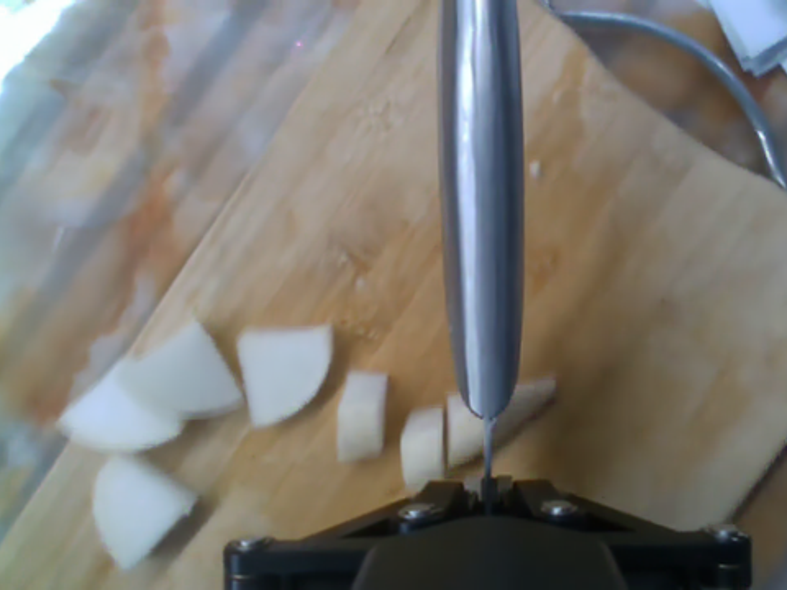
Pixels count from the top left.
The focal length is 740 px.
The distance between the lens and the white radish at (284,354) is 28.5 cm.
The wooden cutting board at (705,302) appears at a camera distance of 29.6 cm.
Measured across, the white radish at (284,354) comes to 3.2 cm.
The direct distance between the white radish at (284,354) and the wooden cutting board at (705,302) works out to 16.7 cm.
